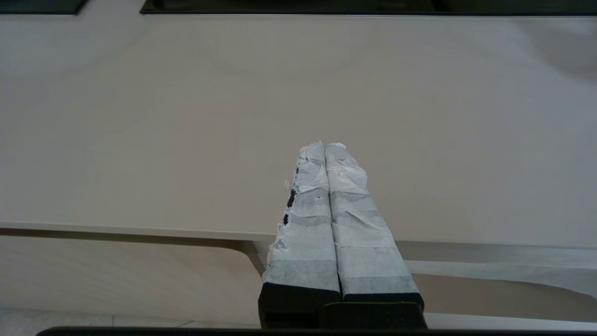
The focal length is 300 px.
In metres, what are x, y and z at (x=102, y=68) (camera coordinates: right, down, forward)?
(-0.220, -0.116, 0.336)

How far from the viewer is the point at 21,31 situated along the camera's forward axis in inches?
14.89

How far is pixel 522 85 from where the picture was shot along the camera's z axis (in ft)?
1.005

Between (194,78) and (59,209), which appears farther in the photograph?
(194,78)

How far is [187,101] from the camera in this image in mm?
306

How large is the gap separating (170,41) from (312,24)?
0.172 metres

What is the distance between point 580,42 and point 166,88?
0.460 metres

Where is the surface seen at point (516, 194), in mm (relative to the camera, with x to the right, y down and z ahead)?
(175, 18, 243)

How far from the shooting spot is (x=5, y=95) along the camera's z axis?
315mm

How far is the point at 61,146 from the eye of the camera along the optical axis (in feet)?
0.908

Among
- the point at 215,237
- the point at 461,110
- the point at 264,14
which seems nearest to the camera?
the point at 215,237

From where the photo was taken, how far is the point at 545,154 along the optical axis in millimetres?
262

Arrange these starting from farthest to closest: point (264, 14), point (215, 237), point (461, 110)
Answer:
point (264, 14) > point (461, 110) > point (215, 237)

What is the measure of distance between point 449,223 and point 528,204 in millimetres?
68

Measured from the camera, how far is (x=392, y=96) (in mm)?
303

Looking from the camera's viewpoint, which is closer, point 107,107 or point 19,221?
point 19,221

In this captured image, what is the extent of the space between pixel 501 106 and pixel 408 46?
119 mm

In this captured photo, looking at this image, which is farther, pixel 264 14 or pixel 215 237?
pixel 264 14

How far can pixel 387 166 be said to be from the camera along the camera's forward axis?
260mm

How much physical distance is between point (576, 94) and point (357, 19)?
0.801ft

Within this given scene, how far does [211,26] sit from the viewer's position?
0.373 meters

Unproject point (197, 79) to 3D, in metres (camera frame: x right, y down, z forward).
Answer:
(-0.109, -0.099, 0.322)

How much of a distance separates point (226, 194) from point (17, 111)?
24.5cm
